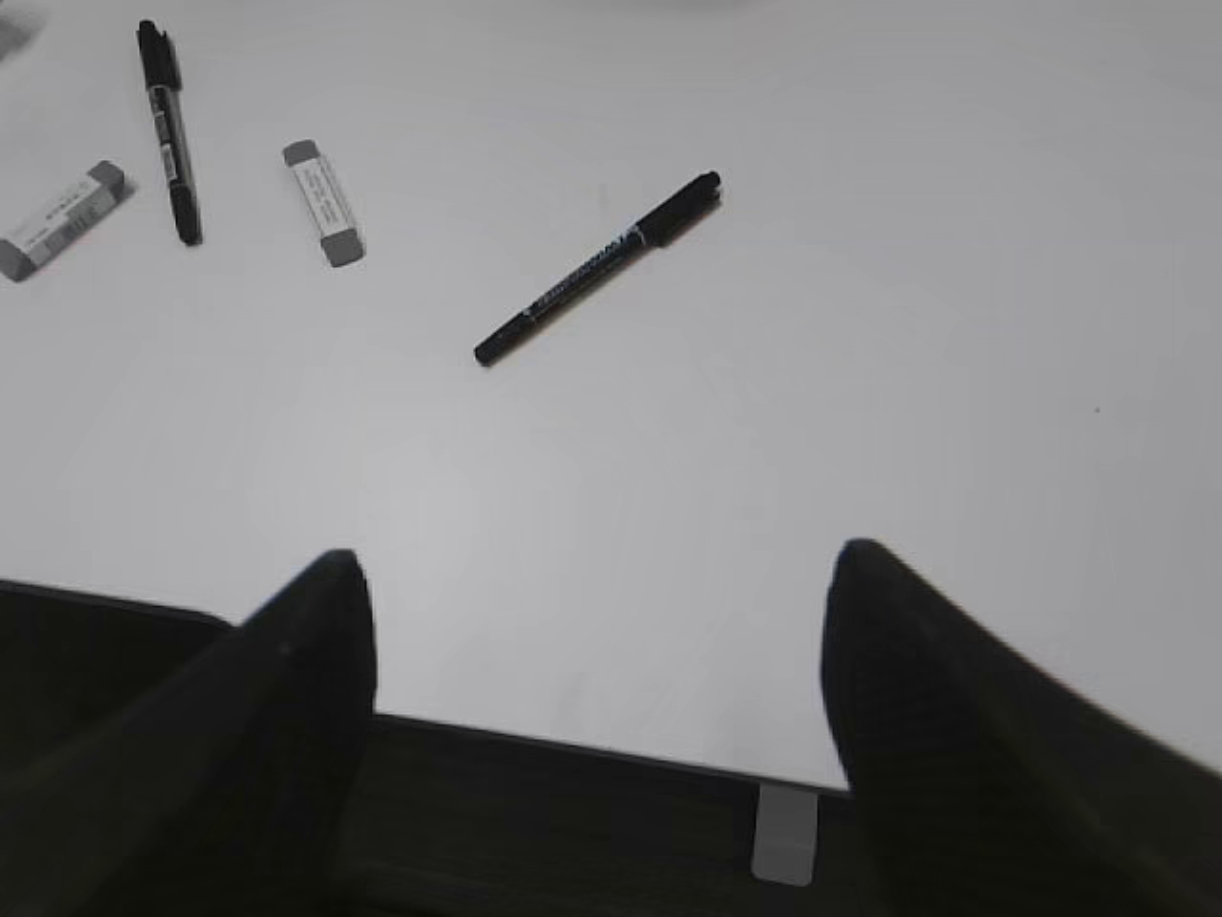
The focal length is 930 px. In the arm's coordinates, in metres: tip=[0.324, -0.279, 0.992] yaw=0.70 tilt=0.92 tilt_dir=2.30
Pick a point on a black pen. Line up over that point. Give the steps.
Black pen: at (596, 264)
Going straight down, the gripper lands at: (628, 891)
Offset right in the picture ~ -0.005 m
Offset up in the picture ~ 0.211 m
Picture right, in the arm's axes = (cos(yaw), sin(yaw)) = (cos(0.70), sin(0.70)) = (0.765, 0.644)
Picture up, in the arm's axes = (-sin(yaw), cos(yaw)) = (-0.644, 0.765)
Move = offset right * picture right + offset up * picture up = -0.005 * (0.765, 0.644) + 0.211 * (-0.644, 0.765) = (-0.140, 0.158) m
New position = tip + move = (0.324, -0.279) + (-0.140, 0.158) = (0.184, -0.121) m
Length of the move = sqrt((-0.140)**2 + 0.158**2) = 0.211 m
Lined up before the move (within 0.02 m)? 0.211 >= 0.02, so no
